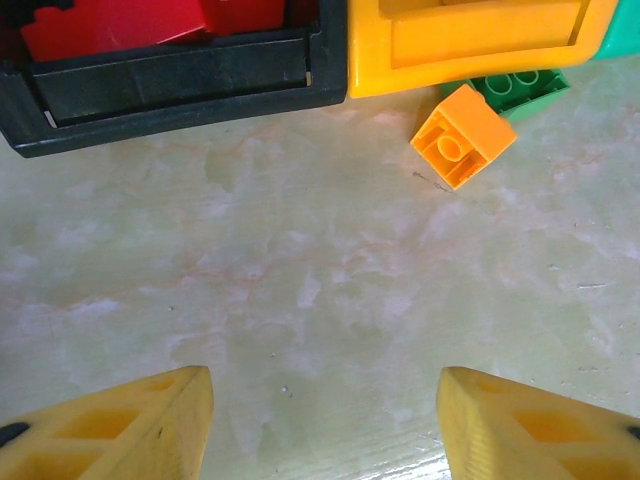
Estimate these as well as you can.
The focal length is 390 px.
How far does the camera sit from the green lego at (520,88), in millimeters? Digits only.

180

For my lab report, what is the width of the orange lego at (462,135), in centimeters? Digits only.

3.5

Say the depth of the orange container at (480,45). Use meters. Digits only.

0.160

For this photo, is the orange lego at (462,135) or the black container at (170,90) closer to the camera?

black container

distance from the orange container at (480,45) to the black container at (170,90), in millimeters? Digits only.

123

